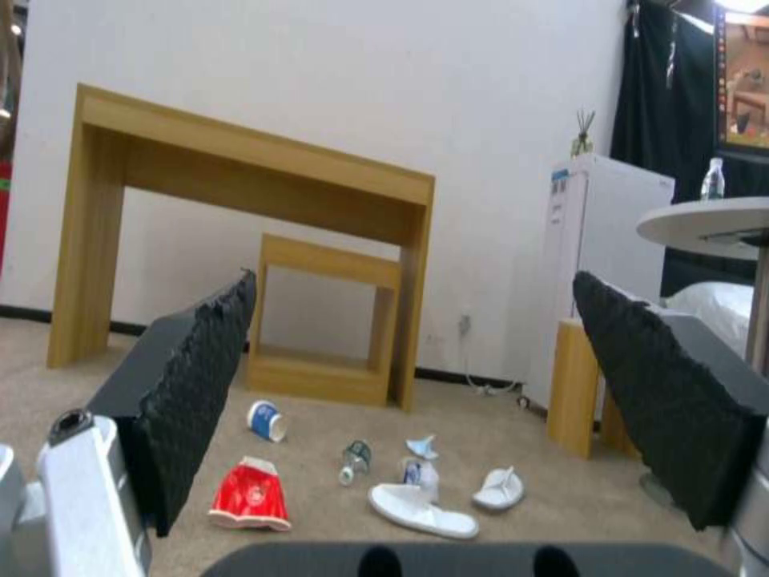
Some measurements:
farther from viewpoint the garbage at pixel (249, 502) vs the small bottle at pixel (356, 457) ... the small bottle
